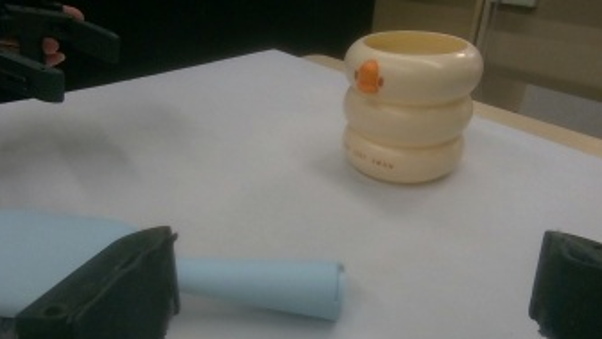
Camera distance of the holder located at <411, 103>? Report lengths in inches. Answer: 10.7 inches
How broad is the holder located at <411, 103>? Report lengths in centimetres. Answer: 9.6 centimetres
